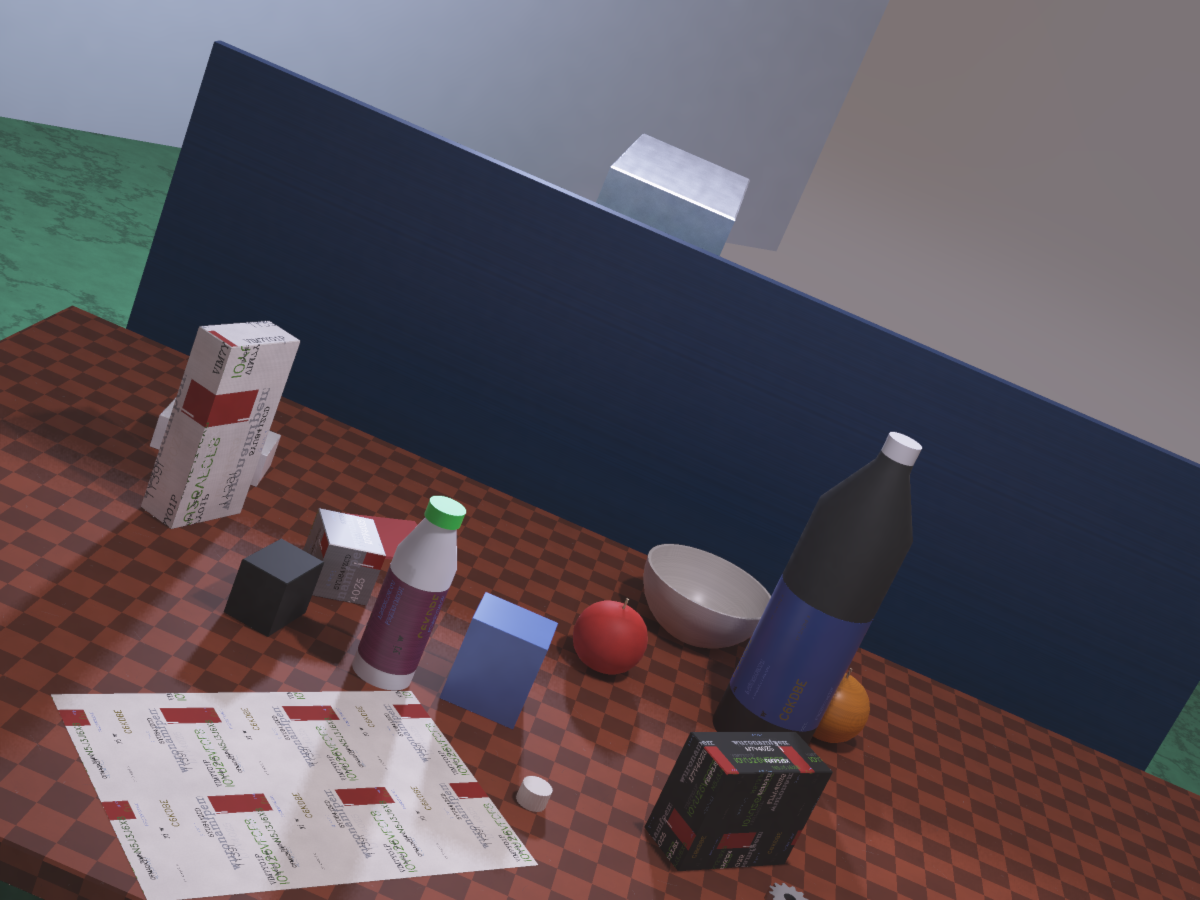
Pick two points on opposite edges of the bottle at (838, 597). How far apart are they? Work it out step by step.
Real size: about 8.5 cm
Edges: (784, 570), (874, 615)
Size in the image = sqrt((874 - 784)^2 + (615 - 570)^2) = 101 px
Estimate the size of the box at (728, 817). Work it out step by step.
Real size: about 11.9 cm
Edges: (702, 869), (771, 732)
Size in the image = sqrt((771 - 702)^2 + (869 - 732)^2) = 153 px
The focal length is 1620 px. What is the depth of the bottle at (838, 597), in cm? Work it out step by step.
Distance from the camera = focal length * real size / size in the image = 1620 * 8.5 / 101 = 136.3 cm
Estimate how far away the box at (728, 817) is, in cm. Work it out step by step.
Distance from the camera = focal length * real size / size in the image = 1620 * 11.9 / 153 = 126.0 cm
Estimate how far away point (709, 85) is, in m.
6.146
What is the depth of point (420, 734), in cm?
125.9
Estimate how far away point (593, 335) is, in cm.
191.7
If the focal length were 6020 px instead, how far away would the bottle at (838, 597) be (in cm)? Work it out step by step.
Distance from the camera = focal length * real size / size in the image = 6020 * 8.5 / 101 = 506.6 cm
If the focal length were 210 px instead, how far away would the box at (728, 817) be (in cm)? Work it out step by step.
Distance from the camera = focal length * real size / size in the image = 210 * 11.9 / 153 = 16.3 cm
